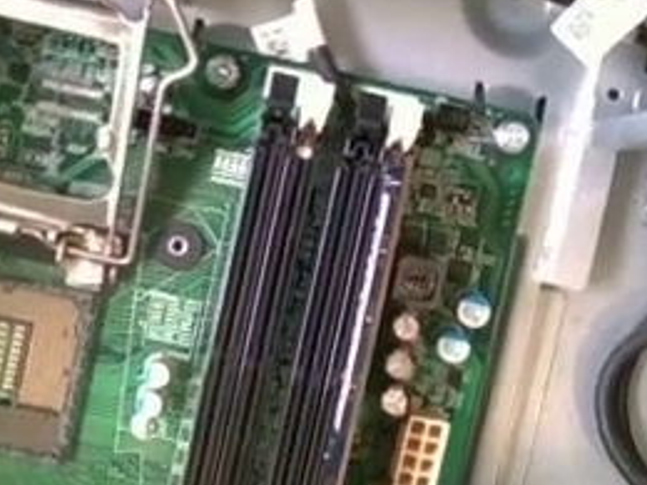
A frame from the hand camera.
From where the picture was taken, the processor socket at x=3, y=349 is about 236 mm away.
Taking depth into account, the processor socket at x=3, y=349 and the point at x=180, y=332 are 43 mm apart.
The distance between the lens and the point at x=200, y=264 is 239 mm.
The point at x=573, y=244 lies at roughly 248 mm from the camera.
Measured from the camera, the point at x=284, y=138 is 227 mm away.
